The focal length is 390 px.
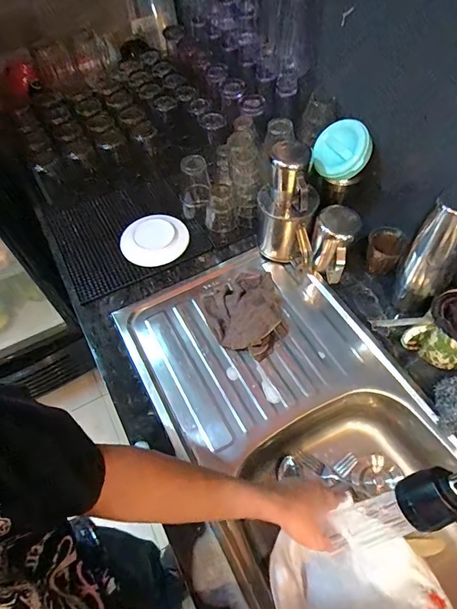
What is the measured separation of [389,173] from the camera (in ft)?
2.394

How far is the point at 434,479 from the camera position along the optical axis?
35.7cm

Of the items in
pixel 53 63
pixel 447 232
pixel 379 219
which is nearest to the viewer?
pixel 447 232

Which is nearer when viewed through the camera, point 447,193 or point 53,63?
point 447,193

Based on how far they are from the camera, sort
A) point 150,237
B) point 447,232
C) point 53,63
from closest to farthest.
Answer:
point 447,232 → point 150,237 → point 53,63

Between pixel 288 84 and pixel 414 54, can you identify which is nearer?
pixel 414 54

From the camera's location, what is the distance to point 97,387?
5.135ft

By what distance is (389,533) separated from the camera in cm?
50.5

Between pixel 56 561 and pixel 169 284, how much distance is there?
1.709ft

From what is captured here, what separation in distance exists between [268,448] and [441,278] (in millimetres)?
406

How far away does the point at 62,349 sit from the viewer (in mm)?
1363

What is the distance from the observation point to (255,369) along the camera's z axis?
0.681 m

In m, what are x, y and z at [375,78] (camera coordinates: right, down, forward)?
(0.255, -0.392, 0.671)

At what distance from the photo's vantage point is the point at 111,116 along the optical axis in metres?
0.964

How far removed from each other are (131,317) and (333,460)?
1.507 feet

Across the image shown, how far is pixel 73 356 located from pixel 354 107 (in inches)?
47.28

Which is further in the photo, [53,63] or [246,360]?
[53,63]

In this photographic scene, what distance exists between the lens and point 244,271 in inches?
30.87

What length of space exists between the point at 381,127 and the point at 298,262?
0.286 metres

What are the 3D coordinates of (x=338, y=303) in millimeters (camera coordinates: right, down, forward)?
(228, -2, 801)

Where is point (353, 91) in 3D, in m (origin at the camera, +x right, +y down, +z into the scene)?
(0.228, -0.387, 0.703)

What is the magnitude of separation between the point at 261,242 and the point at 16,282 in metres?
0.926

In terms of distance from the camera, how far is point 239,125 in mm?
775
